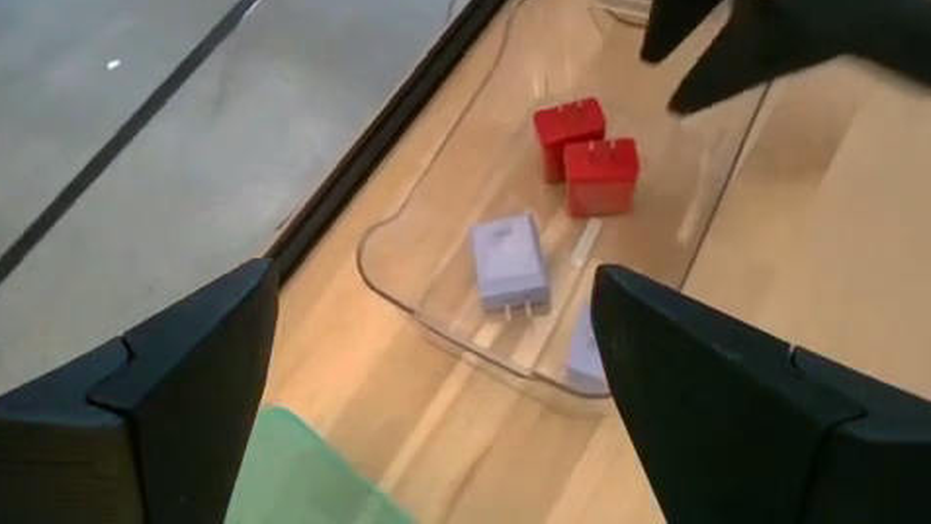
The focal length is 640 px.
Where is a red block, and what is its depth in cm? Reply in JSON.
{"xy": [570, 124], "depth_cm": 43.3}
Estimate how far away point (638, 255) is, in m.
0.43
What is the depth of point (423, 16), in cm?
181.4
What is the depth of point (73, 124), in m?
1.96
